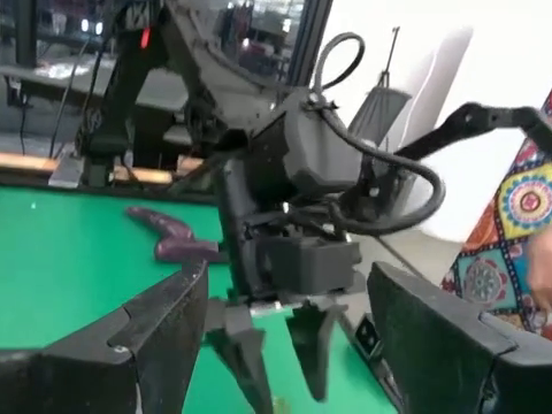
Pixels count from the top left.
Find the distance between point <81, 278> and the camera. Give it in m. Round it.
0.49 m
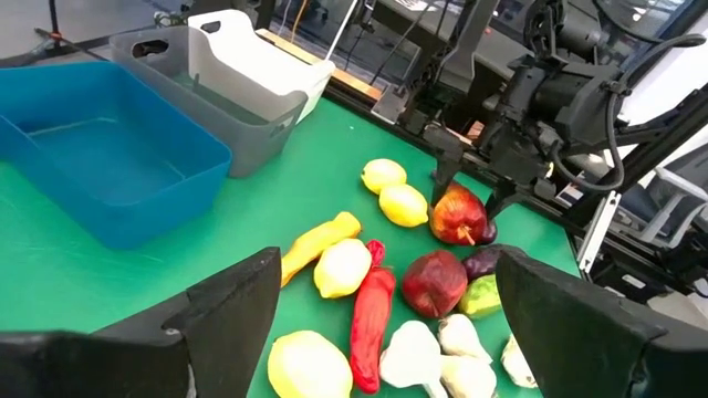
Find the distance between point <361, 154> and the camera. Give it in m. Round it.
0.58 m
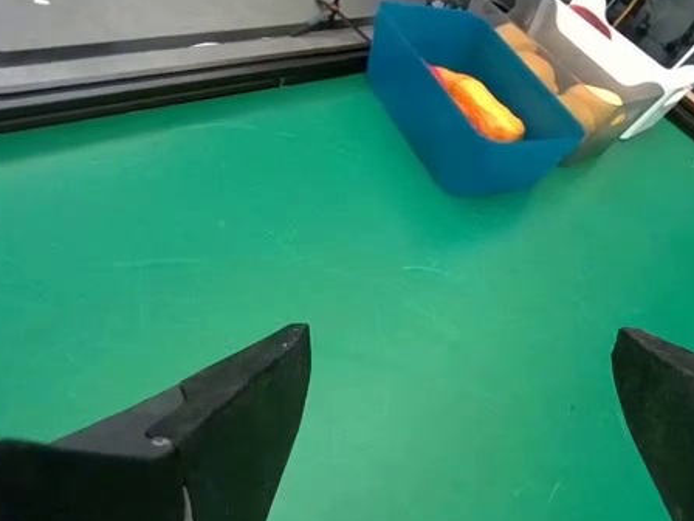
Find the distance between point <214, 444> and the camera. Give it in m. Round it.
0.08 m
